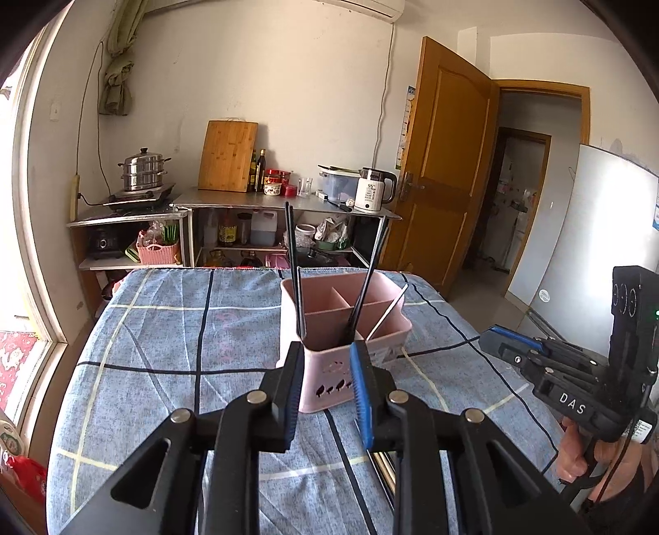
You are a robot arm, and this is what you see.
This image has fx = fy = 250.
Can you tell how far the point at (335, 270) is from the camera? Round it. Tell me briefly.
It's about 63 cm away.
Find any counter and give the pixel.
(165, 329)
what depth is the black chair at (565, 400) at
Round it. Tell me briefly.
No black chair in view, so I can't say.
How far from the camera would you say the pink holder at (346, 326) is? Round it. Tell me briefly.
30 cm or so.
Let me check the distance from the point at (209, 198) to the point at (478, 123). Round it. Tell me briefly.
~178 cm
